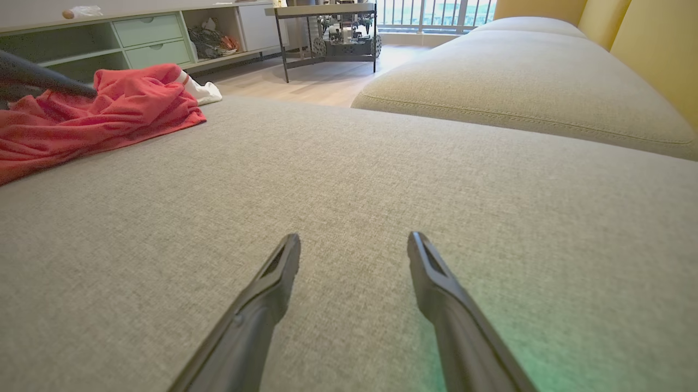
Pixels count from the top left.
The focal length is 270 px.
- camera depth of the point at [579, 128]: 37.8cm
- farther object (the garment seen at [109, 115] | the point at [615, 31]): the point at [615, 31]
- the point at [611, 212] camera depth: 13.7cm
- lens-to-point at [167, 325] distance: 10.3cm
